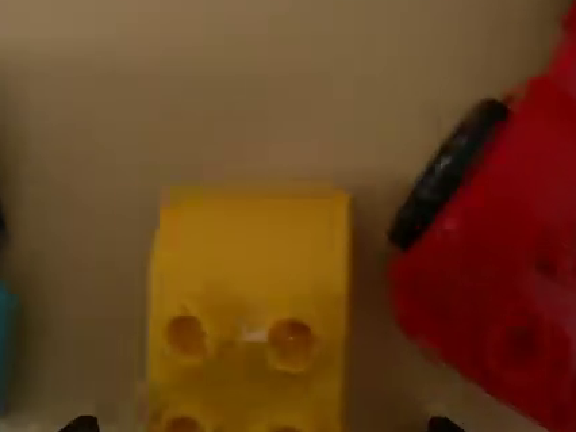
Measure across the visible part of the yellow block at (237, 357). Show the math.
Physical size ≈ 3.1 cm
Opposite edges: (148, 354), (345, 361)
Size in pixels = sqrt((345 - 148)^2 + (361 - 354)^2) = 197 px
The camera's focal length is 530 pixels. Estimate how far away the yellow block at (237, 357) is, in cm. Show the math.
Distance from the camera = focal length * physical size / size in pixels = 530 * 3.1 / 197 = 8.3 cm
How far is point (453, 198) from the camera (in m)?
0.08
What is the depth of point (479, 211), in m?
0.07
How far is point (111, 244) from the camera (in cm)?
10.8
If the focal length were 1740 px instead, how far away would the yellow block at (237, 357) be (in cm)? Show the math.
Distance from the camera = focal length * physical size / size in pixels = 1740 * 3.1 / 197 = 27.4 cm
